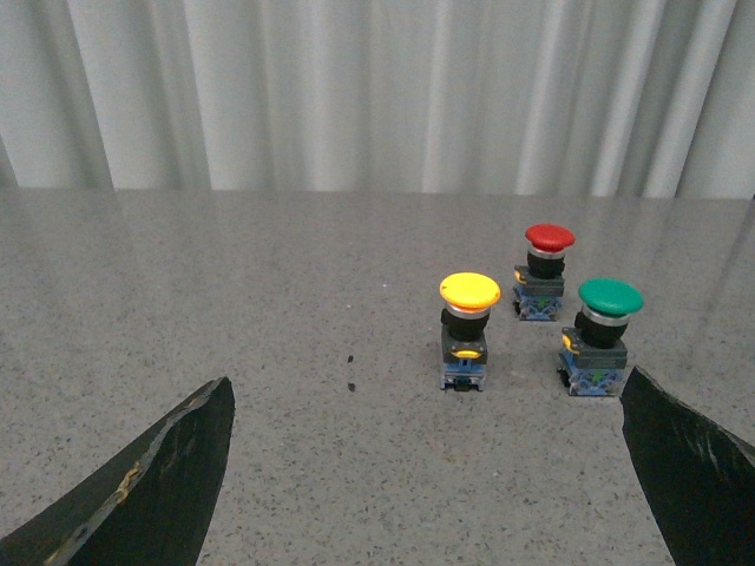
Prompt: How much jaw opening does the yellow cap @ (476,291) require?
Response: 37 millimetres

